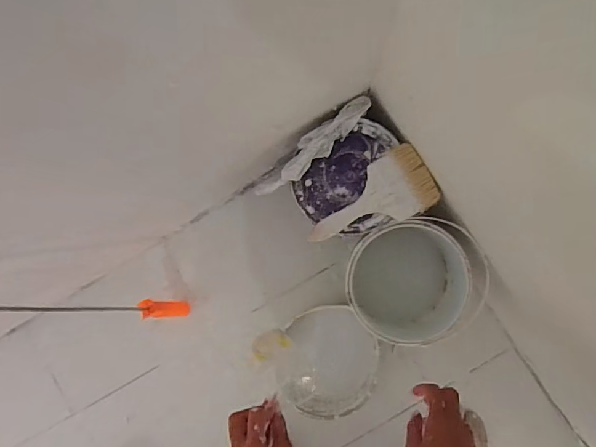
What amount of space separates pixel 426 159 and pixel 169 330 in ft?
1.88

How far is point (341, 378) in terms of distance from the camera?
84.4 centimetres

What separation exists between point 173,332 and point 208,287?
0.10 meters

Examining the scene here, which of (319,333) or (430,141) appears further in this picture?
(319,333)

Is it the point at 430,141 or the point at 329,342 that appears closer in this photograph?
the point at 430,141

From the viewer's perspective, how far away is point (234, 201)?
2.812 ft

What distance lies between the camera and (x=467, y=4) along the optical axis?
47.5 cm

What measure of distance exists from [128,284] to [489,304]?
2.206ft

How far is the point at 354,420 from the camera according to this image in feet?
2.79

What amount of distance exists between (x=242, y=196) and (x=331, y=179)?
0.25m

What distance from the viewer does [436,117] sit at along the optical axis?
567 millimetres

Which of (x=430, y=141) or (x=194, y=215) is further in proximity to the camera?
(x=194, y=215)

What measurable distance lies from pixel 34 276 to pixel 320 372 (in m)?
0.50

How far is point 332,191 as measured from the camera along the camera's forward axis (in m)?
0.67

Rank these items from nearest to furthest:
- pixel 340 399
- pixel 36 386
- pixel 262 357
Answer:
1. pixel 262 357
2. pixel 340 399
3. pixel 36 386

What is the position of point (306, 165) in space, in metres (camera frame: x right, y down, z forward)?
(0.014, -0.085, 0.651)

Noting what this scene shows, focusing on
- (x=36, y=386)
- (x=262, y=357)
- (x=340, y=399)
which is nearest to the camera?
(x=262, y=357)

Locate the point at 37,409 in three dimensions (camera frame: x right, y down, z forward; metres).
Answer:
(-0.509, 0.365, 0.929)

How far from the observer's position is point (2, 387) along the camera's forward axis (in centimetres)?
94.4

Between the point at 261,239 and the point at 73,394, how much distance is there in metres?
0.47

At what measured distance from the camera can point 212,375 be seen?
0.86 metres

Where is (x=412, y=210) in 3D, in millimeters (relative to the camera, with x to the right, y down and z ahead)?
(168, -20, 636)

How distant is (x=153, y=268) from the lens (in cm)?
86.5
